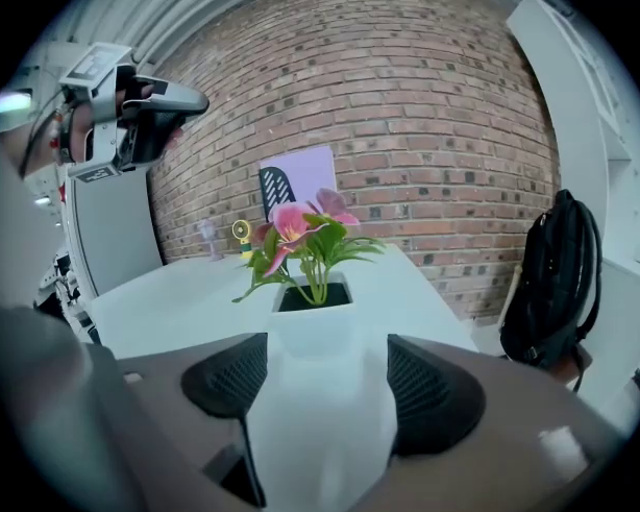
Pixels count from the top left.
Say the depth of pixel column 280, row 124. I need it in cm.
49.0
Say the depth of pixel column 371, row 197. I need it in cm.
50.9
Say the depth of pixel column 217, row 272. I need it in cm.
49.5
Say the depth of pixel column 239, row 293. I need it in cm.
33.3
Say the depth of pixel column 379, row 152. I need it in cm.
45.4
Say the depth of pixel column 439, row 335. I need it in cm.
14.7
